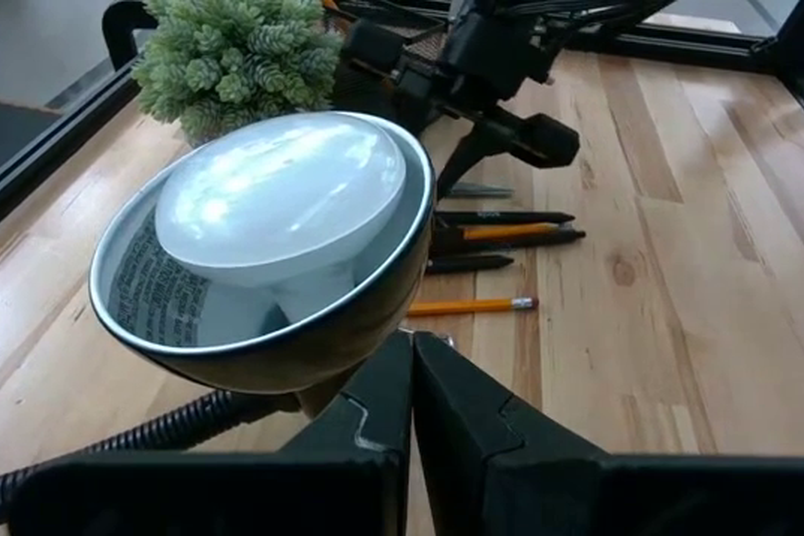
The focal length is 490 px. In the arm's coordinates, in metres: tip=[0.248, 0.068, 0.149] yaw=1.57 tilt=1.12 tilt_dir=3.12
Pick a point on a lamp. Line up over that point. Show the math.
Lamp: at (270, 247)
Spot straight below the gripper: below the image
Gap right in the image: about -0.043 m
Gap up in the image: about 0.050 m
Image right, in the arm's axes = (cos(yaw), sin(yaw)) = (cos(1.57), sin(1.57)) = (0.001, 1.000)
Image up, in the arm's axes = (-sin(yaw), cos(yaw)) = (-1.000, 0.001)
Move = gap right * image right + gap up * image up = -0.043 * (0.001, 1.000) + 0.050 * (-1.000, 0.001) = (-0.050, -0.043) m
Target = tip + move = (0.248, 0.068) + (-0.050, -0.043) = (0.198, 0.025) m
Distance to move = sqrt((-0.050)^2 + (-0.043)^2) = 0.066 m
Already lined up (within 0.02 m)? 0.066 >= 0.02, so no
